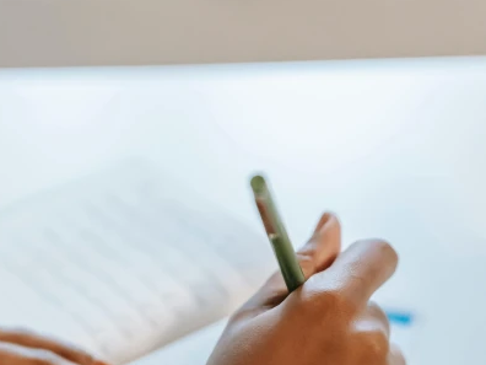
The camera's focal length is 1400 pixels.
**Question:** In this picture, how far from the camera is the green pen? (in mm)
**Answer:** Depth: 529mm.

